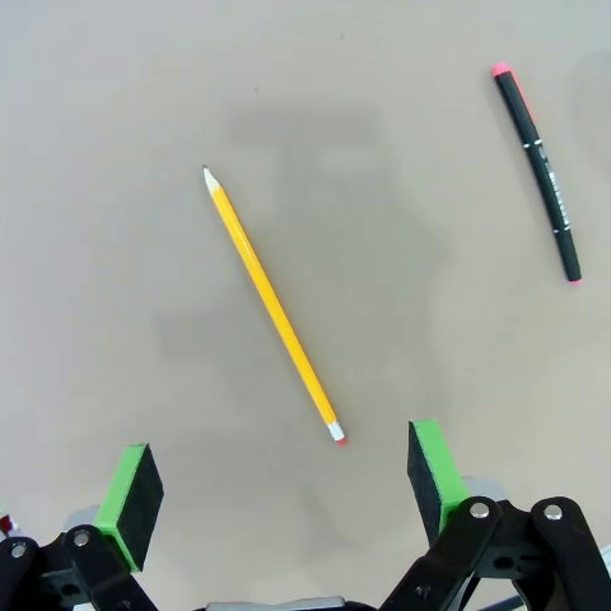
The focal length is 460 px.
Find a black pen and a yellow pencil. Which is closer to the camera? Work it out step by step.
Black pen: pixel (505, 79), depth ≈ 21.0 cm
Yellow pencil: pixel (217, 191), depth ≈ 24.8 cm
Compare the depths: 21.0 < 24.8
Answer: black pen
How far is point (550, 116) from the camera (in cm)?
21.9
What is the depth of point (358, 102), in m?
0.23
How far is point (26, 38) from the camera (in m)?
0.24
